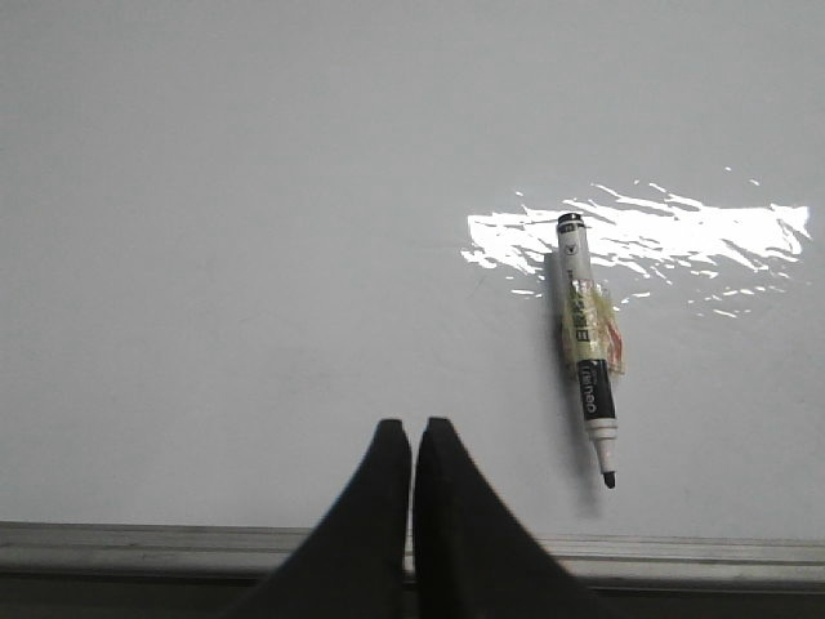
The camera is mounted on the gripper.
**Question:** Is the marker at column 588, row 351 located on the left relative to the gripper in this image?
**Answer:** no

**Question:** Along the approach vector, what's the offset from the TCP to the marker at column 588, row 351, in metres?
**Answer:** Something like 0.17 m.

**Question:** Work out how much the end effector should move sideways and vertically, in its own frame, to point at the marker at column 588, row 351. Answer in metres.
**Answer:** Go 0.08 m to the right and 0.06 m down.

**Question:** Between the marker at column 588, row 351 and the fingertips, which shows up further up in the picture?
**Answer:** The marker at column 588, row 351 is further up in the picture.

